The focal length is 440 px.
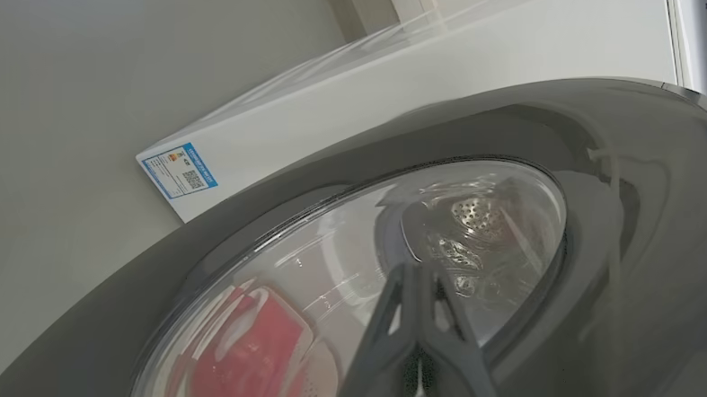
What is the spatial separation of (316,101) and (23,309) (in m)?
0.377

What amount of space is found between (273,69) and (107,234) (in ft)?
1.457

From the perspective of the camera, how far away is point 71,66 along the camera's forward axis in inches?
23.18

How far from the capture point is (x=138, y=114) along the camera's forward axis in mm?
654

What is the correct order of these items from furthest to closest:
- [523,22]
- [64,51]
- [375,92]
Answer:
[64,51]
[375,92]
[523,22]

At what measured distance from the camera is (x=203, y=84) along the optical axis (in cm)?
75.2

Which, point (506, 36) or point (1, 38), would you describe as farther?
point (1, 38)

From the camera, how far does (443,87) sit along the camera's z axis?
42.1 cm

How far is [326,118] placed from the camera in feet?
1.646

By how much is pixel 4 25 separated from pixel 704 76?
0.707 meters

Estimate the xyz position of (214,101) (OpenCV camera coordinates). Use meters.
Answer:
(-0.223, -0.158, 0.762)

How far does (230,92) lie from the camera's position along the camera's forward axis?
0.788 m

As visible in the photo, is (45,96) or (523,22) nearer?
(523,22)

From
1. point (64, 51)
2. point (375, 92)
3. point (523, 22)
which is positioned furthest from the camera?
point (64, 51)

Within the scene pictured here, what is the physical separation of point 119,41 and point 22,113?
16.6 centimetres

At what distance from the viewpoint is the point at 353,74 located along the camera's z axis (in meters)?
0.458

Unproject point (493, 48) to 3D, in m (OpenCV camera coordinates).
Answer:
(0.128, -0.139, 0.386)

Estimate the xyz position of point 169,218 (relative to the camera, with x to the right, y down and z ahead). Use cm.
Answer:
(-25.5, 2.8, 67.0)

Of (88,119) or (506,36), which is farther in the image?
(88,119)

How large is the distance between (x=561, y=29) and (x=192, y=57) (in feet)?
1.921

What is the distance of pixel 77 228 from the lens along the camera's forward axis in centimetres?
57.1

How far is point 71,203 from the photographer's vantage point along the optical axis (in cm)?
57.1

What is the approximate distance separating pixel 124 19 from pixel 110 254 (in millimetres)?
322
